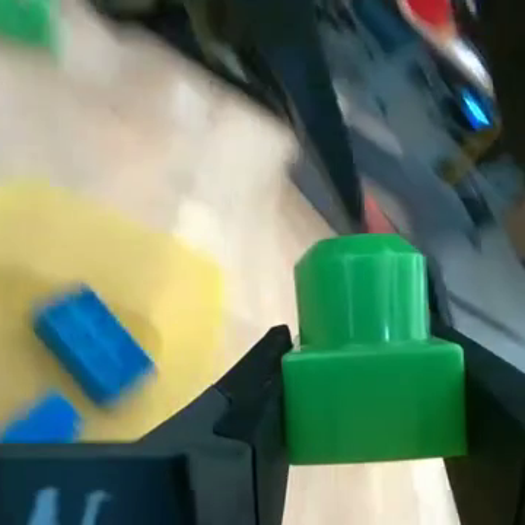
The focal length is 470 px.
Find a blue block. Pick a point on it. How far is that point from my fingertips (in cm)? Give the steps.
Where the fingertips would meet: at (354, 345), depth ≈ 10.9 cm
Blue block: at (99, 355), depth ≈ 24.8 cm
Ahead = object depth - fingertip depth = 24.8 - 10.9 = 13.9 cm
Right of the fingertips ≈ -12.0 cm
Down from the fingertips ≈ 2.9 cm
Total distance = √(ahead² + right² + down²) = √(13.9² + (-12.0)² + 2.9²) = 18.6 cm
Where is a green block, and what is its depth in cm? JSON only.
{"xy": [25, 24], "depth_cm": 35.9}
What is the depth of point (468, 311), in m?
2.44
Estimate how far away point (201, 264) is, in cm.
27.4
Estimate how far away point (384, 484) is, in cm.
34.8
